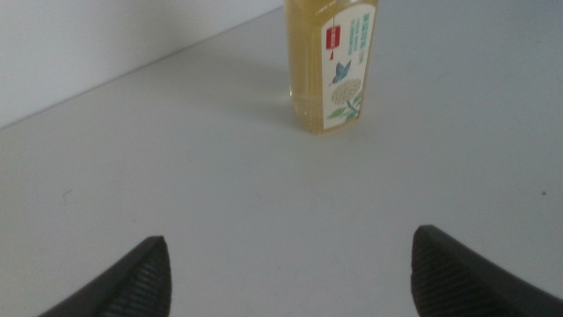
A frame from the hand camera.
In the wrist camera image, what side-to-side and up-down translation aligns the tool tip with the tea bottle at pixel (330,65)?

3.4 cm to the right, 2.9 cm up.

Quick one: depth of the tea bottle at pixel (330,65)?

Roughly 31.0 cm.

